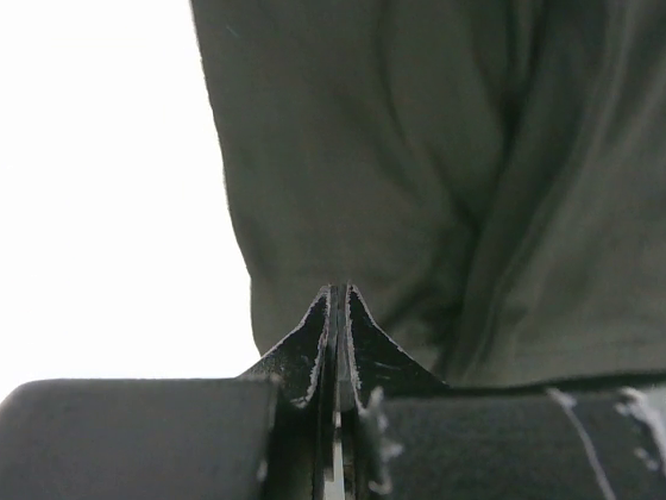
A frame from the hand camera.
- Estimate the camera's range to pixel column 106, row 174. Give it in m. Reply in plain English.
- The distance from the camera to pixel column 106, row 174 is 0.174 metres.
- how far away is pixel column 479, row 345 from the camera in this shot
Give it in m. Reply in plain English.
- Looking through the camera, pixel column 479, row 345 is about 0.205 metres away.
- Depth of pixel column 481, row 61 from the viewer? Give it in m. Reply in plain English.
- The depth of pixel column 481, row 61 is 0.157 metres.
- I need to know: is pixel column 309, row 300 nearer the camera than pixel column 481, row 108 is? Answer yes or no.
- No
- Which is the far one, pixel column 360, row 54 or pixel column 18, row 222? Reply in plain English.
- Between pixel column 360, row 54 and pixel column 18, row 222, the object deeper in the scene is pixel column 18, row 222.
